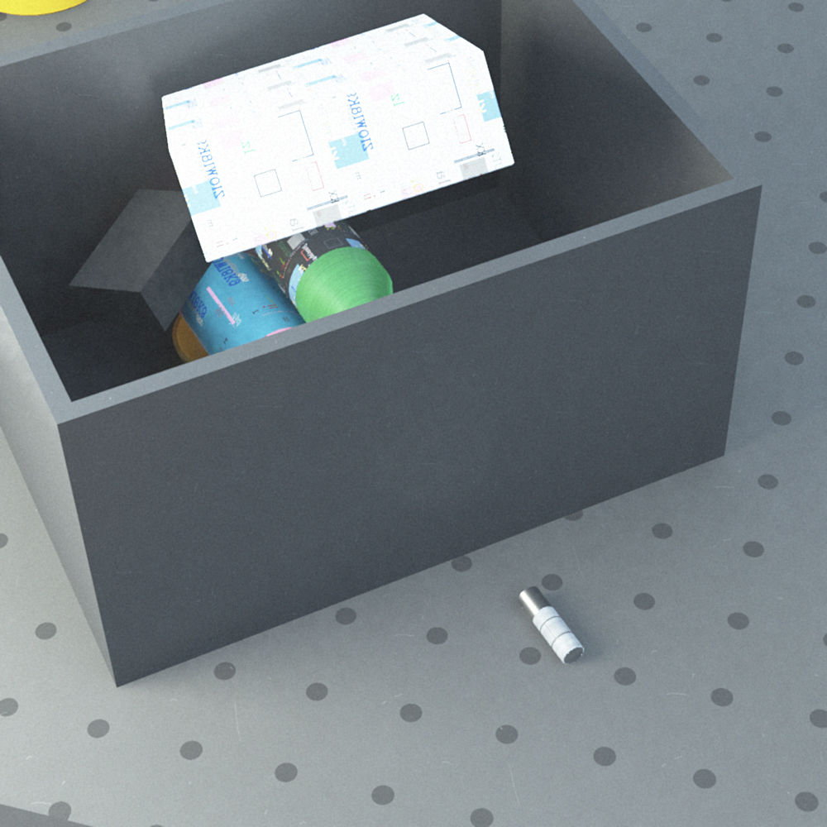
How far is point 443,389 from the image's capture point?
3.493 feet

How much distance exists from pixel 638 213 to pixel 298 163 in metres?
0.183

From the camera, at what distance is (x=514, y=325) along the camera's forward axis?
105.4cm

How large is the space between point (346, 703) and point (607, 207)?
0.359 metres

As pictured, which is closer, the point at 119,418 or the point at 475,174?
the point at 119,418

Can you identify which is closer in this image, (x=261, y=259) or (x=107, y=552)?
(x=107, y=552)

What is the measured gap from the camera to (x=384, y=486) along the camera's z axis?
1.099 meters

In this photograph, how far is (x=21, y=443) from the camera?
1158 millimetres

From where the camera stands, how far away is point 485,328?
1046mm

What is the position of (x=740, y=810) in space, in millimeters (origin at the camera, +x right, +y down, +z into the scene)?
(175, 213, 1052)

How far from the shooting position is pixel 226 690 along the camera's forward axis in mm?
1113

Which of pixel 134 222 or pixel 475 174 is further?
pixel 134 222

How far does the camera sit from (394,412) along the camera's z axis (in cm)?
106.0

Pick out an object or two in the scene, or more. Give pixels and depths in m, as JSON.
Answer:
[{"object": "block", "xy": [143, 264], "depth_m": 1.185}]

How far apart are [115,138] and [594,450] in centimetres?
35.6

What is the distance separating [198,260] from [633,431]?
0.285 metres

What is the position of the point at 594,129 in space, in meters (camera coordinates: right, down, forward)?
(0.112, -0.176, 1.218)

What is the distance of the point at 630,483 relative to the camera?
3.943 feet
